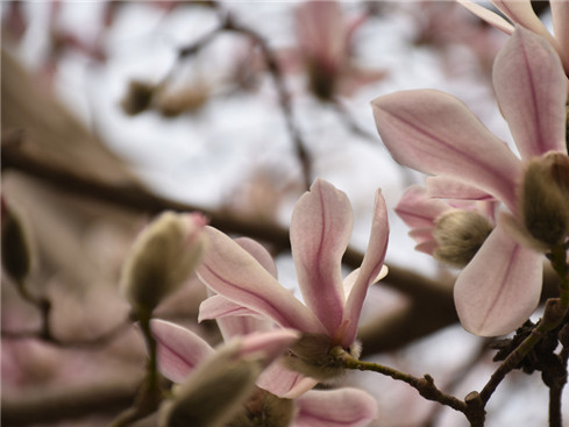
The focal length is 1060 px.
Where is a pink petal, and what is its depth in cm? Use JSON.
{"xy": [321, 249], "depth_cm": 35.9}
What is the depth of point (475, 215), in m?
0.395
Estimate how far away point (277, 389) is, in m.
0.363
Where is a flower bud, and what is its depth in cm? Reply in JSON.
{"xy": [162, 258], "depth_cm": 30.3}
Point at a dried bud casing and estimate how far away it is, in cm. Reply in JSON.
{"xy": [211, 395], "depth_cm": 29.2}
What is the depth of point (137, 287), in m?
0.306
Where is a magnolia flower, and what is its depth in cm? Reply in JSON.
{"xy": [507, 175], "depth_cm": 32.7}
